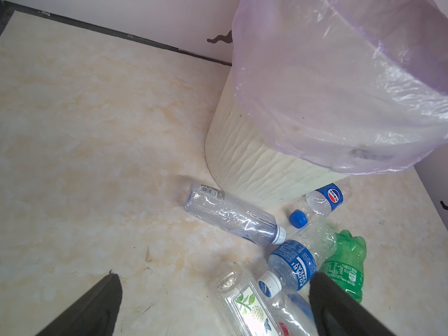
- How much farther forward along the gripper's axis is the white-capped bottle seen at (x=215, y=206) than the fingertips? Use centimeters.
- 20.0 centimeters.
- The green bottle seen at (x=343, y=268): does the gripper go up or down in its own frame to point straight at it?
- For pointing at the green bottle seen at (x=343, y=268), the required vertical shift in the gripper frame is down.
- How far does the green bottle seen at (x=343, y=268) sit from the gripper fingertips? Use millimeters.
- The fingertips are 355 millimeters from the green bottle seen at (x=343, y=268).
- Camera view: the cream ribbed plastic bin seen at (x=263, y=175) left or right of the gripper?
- Easy: right.
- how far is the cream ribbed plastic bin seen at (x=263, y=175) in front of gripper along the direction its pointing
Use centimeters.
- Close to 19.1 centimeters.
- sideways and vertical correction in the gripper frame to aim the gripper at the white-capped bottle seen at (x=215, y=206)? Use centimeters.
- To center the white-capped bottle seen at (x=215, y=206) on the tool axis, the gripper moves 0.6 centimeters right and 10.2 centimeters down.
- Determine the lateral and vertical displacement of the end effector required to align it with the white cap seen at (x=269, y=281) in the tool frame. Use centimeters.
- To line the gripper up with the white cap seen at (x=269, y=281) in its own frame, it should move 8.7 centimeters right and 18.9 centimeters down.
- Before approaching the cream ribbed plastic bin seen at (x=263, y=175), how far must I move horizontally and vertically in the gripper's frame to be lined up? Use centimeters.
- The sideways and vertical offset from the gripper's axis to the cream ribbed plastic bin seen at (x=263, y=175) is 7.4 centimeters right and 4.5 centimeters down.
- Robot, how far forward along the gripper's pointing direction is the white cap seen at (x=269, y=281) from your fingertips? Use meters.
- About 0.140 meters along the axis.
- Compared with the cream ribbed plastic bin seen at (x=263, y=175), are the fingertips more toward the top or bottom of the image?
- The fingertips are nearer the bottom of the image than the cream ribbed plastic bin seen at (x=263, y=175).
